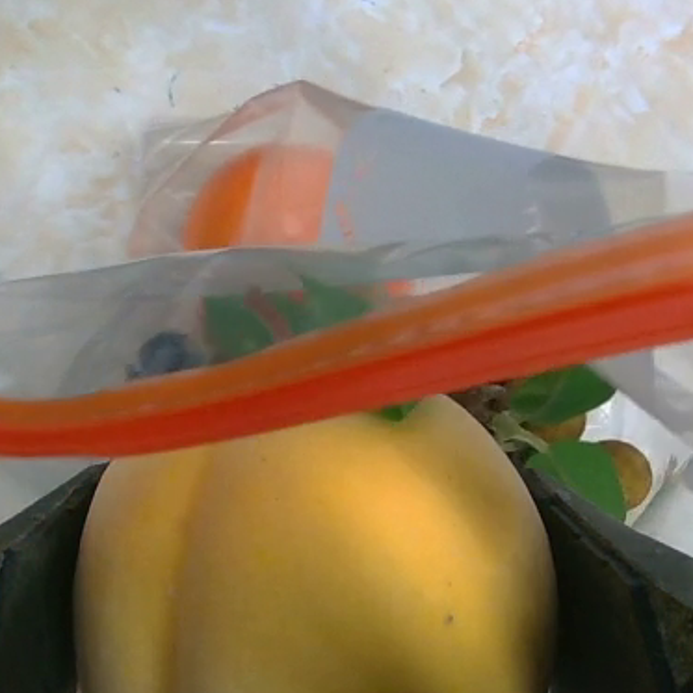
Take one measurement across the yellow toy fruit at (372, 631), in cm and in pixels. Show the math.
Physical span ≈ 6.9 cm
Endpoints: (85, 688), (555, 595)
Span in pixels = √((555 − 85)² + (688 − 595)²) = 479 px
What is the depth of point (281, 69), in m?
0.320
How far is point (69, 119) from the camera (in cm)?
28.9
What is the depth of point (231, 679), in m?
0.091
